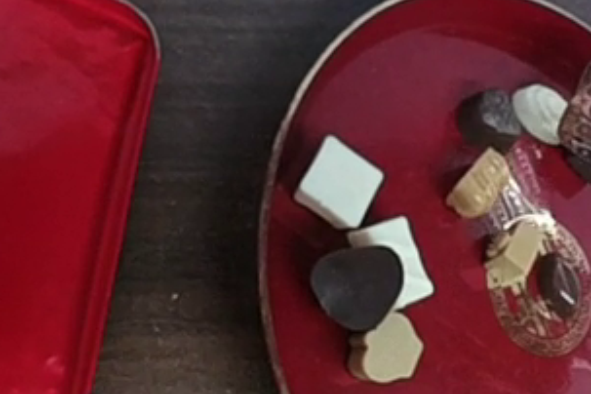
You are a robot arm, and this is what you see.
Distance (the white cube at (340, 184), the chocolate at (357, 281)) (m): 0.038
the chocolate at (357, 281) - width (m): 0.032
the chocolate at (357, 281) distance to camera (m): 0.231
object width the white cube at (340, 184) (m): 0.027
